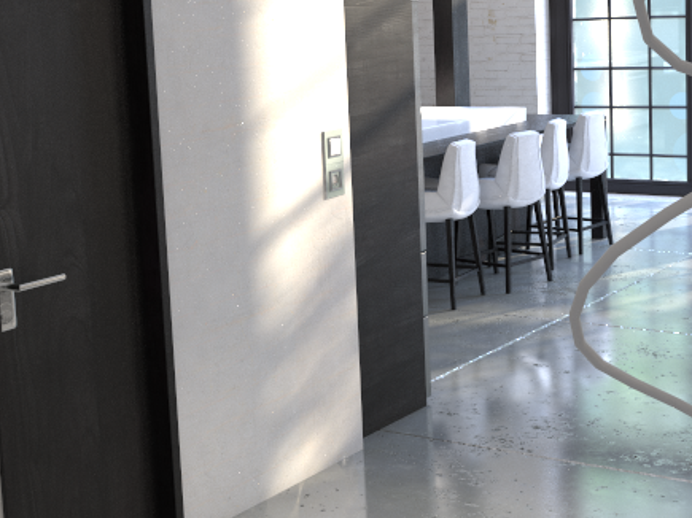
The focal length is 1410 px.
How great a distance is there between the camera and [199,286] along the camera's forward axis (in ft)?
15.6

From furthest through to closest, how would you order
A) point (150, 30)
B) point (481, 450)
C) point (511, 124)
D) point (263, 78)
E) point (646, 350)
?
point (511, 124), point (646, 350), point (481, 450), point (263, 78), point (150, 30)

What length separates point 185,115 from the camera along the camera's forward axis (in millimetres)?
4641

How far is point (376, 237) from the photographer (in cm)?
578

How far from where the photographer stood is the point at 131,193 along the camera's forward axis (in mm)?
4545

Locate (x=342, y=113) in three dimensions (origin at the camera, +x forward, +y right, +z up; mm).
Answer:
(5385, -12, 558)

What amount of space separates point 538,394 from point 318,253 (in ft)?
4.91

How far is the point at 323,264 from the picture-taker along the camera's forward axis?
5.35 meters

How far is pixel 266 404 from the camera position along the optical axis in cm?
512

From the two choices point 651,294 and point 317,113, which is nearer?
point 317,113

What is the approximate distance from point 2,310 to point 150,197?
0.66 metres

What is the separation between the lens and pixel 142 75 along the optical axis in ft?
14.7

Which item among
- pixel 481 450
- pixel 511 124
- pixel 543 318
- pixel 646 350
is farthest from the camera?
pixel 511 124

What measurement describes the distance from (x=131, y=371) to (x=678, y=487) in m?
2.00

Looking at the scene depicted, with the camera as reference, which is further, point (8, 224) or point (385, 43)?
point (385, 43)

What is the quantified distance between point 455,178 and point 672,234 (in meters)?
2.71

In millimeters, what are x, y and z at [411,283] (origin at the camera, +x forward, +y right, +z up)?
(6028, 279, -104)

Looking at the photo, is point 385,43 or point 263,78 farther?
point 385,43

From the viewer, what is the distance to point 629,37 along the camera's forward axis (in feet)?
38.5

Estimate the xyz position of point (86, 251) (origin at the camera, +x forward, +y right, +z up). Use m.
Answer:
(4.40, -0.81, 0.02)

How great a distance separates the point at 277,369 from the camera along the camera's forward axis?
5.16 metres

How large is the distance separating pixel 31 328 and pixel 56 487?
51cm

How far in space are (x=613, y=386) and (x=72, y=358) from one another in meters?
2.85
